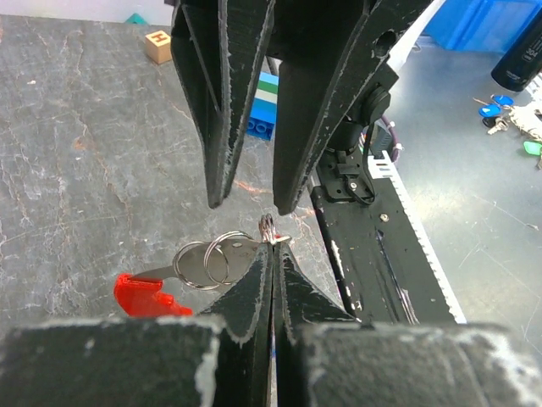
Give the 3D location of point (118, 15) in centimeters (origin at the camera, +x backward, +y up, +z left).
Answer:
(-60.3, 30.8, 25.1)

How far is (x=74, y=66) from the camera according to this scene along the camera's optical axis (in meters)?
0.502

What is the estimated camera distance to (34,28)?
0.531m

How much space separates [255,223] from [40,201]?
8.87 inches

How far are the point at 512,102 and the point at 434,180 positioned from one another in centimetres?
30.4

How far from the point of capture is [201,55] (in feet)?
0.452

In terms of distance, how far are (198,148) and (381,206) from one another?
242 millimetres

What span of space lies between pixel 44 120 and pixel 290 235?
1.064ft

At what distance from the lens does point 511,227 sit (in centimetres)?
48.6

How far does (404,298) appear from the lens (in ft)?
1.295

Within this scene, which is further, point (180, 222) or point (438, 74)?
point (438, 74)

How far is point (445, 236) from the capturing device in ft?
1.495

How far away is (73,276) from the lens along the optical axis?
1.132 ft

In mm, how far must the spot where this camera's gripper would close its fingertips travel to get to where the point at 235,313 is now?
69

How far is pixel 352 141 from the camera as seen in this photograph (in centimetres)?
46.9

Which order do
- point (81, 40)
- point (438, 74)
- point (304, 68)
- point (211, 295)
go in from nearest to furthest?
point (304, 68), point (211, 295), point (81, 40), point (438, 74)

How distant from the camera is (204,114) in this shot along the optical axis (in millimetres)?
157

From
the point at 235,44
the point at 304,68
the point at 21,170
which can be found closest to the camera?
the point at 235,44

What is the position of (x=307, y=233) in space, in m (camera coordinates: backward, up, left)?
(-0.423, -0.035, -0.043)

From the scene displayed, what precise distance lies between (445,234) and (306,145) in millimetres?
380

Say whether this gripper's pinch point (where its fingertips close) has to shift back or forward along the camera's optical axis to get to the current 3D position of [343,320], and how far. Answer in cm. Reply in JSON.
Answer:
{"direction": "back", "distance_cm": 7.7}

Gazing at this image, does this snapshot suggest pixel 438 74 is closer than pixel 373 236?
No

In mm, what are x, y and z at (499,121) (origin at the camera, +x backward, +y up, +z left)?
(-609, 139, -387)

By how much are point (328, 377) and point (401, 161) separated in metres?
0.526

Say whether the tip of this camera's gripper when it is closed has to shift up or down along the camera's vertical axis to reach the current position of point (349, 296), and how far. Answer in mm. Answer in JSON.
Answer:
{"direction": "down", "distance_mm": 80}

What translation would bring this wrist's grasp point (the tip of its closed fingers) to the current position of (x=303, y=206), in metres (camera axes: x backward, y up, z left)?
(-0.294, 0.015, -0.039)

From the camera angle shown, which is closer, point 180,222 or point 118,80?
point 180,222
